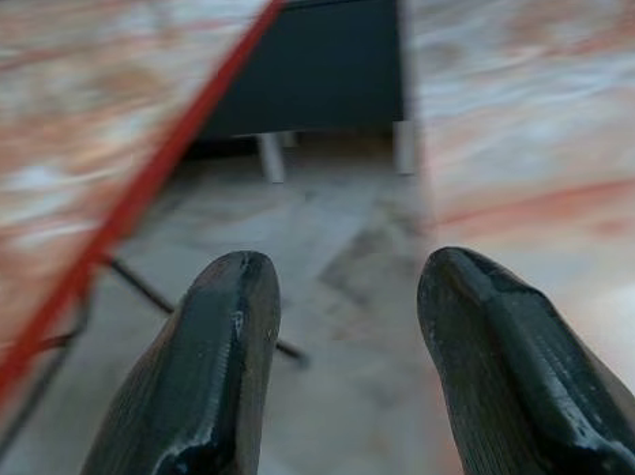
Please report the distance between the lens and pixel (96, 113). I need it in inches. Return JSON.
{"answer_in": 14.0}
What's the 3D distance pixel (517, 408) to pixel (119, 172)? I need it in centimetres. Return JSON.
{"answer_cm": 25.9}
